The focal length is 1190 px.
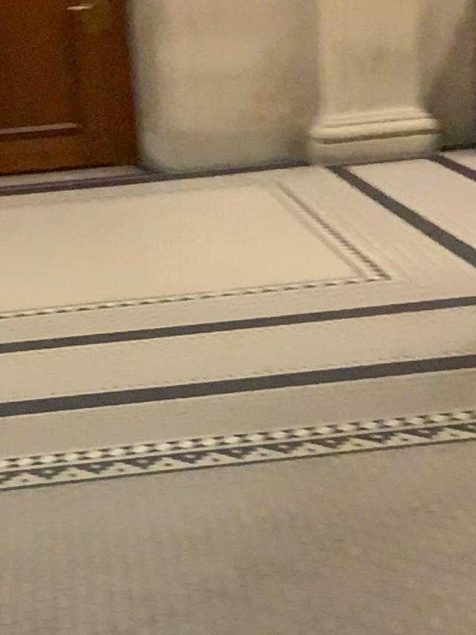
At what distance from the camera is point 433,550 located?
2558mm

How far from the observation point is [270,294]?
4460 mm

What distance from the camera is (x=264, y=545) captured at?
2611 mm

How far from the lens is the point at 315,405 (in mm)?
3402

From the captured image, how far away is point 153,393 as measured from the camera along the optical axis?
11.6ft

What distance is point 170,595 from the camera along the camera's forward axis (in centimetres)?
242

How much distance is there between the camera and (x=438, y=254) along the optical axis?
4.85 m

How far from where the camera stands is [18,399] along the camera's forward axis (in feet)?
11.7
